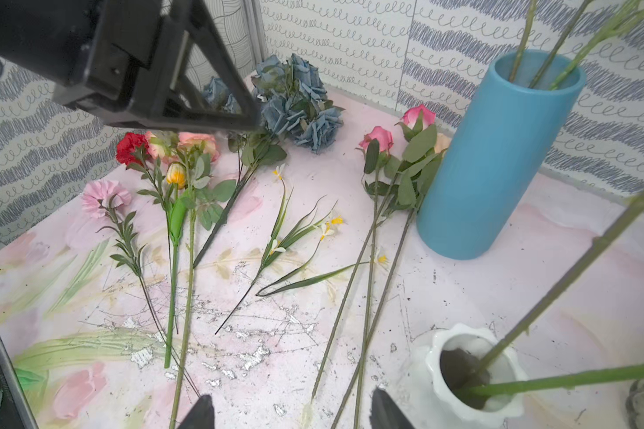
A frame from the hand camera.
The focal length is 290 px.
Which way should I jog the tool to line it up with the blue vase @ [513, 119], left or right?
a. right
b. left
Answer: a
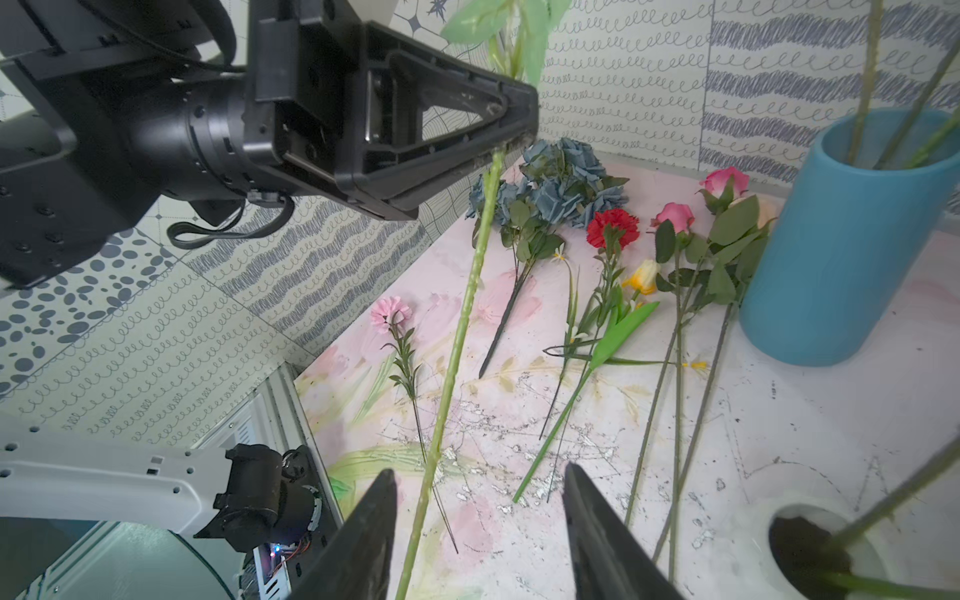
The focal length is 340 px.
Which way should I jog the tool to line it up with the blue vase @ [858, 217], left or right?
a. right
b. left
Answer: a
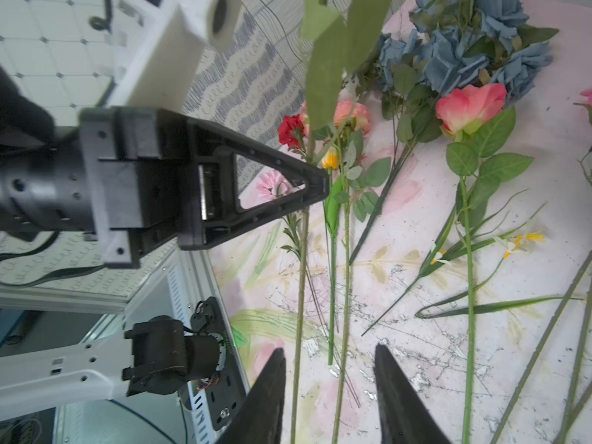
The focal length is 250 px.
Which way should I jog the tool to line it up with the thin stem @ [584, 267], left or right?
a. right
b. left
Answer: a
